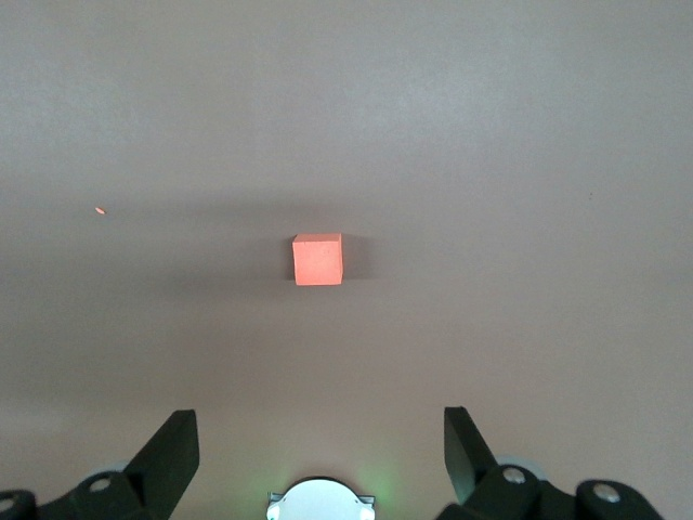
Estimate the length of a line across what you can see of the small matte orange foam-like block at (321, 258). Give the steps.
True size ≈ 6.2 cm
Endpoints: (295, 260), (341, 258)
Size in pixels = √((341 − 295)² + (260 − 258)²) = 46 px
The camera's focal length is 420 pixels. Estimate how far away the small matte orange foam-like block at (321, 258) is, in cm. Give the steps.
Depth = focal length × true size ÷ size in pixels = 420 × 6.2 ÷ 46 = 56.6 cm
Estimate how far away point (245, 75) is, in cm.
55.0
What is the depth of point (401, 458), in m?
0.71
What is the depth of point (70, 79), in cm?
55.7
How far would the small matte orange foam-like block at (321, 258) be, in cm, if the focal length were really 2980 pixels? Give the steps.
Depth = focal length × true size ÷ size in pixels = 2980 × 6.2 ÷ 46 = 401.7 cm
